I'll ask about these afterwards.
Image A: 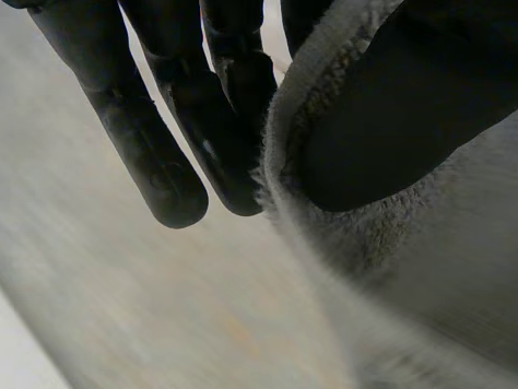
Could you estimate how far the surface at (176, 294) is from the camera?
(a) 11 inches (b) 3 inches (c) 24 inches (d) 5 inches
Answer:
(c) 24 inches
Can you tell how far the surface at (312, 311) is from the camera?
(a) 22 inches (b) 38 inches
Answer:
(a) 22 inches
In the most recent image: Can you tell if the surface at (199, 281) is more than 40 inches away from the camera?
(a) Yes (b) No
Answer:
(b) No
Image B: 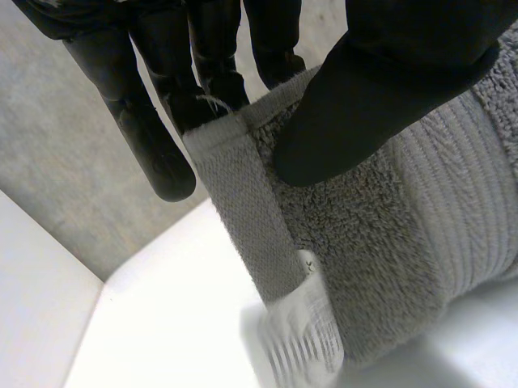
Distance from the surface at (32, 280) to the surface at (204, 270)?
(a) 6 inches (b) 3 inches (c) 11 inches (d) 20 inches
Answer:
(c) 11 inches
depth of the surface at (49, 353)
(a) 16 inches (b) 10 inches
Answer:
(a) 16 inches
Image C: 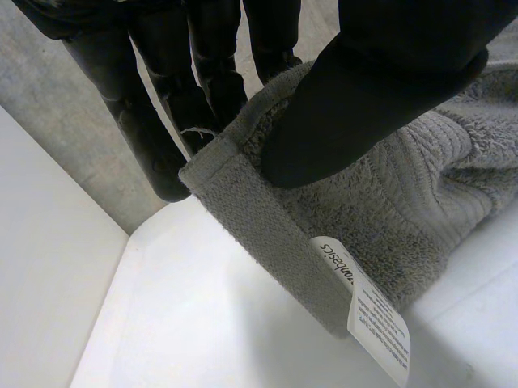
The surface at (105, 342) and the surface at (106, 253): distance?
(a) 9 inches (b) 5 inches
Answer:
(a) 9 inches
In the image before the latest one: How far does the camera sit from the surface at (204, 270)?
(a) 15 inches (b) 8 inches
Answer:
(a) 15 inches
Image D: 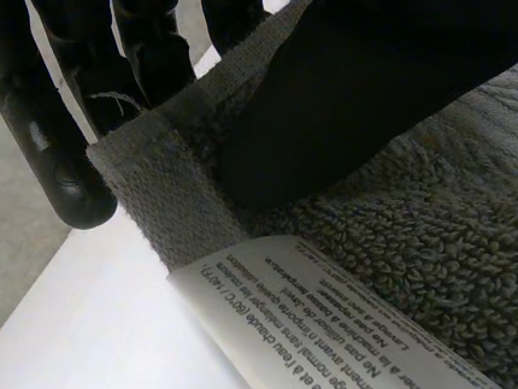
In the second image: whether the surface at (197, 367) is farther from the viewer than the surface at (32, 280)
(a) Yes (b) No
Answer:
(b) No
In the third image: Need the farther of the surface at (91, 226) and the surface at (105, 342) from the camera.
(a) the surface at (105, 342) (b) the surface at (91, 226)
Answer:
(b) the surface at (91, 226)
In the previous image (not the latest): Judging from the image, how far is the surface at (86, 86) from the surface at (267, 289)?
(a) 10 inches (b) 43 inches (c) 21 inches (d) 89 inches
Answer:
(c) 21 inches
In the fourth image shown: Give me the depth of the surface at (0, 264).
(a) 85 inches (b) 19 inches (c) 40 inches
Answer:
(b) 19 inches
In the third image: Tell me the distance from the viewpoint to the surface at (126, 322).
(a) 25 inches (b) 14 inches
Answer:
(b) 14 inches
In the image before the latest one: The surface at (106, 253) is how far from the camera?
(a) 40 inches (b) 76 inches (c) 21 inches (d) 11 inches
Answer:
(c) 21 inches
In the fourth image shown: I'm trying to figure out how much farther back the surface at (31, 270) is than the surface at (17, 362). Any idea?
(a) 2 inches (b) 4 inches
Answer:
(b) 4 inches
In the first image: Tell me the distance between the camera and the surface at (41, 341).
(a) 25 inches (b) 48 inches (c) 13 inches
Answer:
(a) 25 inches
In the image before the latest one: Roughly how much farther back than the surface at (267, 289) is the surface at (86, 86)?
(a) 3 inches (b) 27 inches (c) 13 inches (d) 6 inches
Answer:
(c) 13 inches
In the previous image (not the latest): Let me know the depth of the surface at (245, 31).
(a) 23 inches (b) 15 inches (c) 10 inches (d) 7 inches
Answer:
(a) 23 inches
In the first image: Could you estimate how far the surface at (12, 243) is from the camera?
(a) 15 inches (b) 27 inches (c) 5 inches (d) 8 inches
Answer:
(b) 27 inches
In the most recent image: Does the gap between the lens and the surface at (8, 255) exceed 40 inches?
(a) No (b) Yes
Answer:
(a) No
